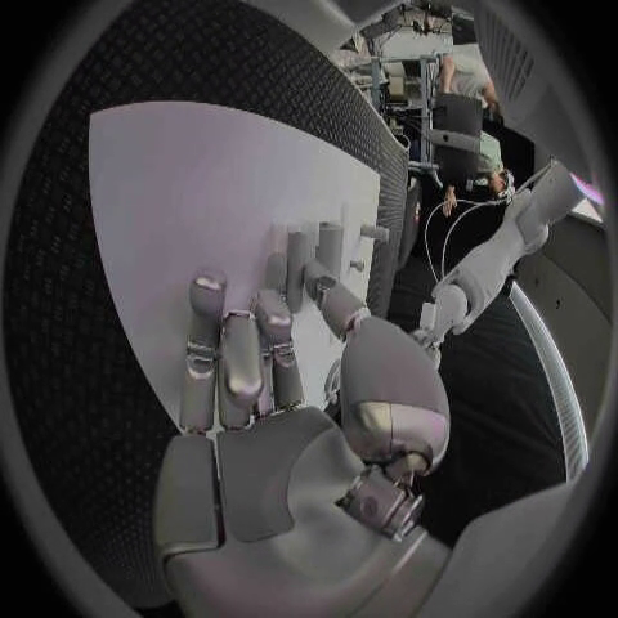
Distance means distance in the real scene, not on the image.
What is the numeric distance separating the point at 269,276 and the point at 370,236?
0.173 metres

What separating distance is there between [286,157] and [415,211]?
5.668ft

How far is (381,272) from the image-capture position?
0.459m

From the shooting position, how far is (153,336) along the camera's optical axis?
0.075 metres

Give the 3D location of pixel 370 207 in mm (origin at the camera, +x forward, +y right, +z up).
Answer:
(268, 114, 138)

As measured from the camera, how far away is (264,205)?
11.3 centimetres

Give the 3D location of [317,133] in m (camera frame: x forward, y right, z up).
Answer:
(0.132, 0.012, 0.132)

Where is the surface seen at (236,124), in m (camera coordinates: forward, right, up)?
(0.078, -0.042, 0.090)

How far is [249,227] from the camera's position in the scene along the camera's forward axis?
0.357 ft

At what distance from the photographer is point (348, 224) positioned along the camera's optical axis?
21.3 centimetres

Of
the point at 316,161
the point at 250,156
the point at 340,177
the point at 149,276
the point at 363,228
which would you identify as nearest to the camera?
the point at 149,276

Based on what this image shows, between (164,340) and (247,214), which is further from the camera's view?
(247,214)

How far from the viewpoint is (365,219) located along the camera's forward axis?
0.258 meters

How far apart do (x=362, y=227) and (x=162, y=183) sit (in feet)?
0.801

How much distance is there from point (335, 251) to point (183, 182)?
121mm

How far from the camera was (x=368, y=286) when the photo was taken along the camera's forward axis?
1.239 ft

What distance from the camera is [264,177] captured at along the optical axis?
4.17 inches

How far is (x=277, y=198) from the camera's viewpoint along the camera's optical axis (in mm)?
120

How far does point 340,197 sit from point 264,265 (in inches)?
4.78

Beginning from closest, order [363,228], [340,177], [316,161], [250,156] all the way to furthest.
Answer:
[250,156], [316,161], [340,177], [363,228]

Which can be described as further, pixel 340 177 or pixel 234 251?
pixel 340 177

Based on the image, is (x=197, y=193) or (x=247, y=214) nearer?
(x=197, y=193)

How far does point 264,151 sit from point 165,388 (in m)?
0.143
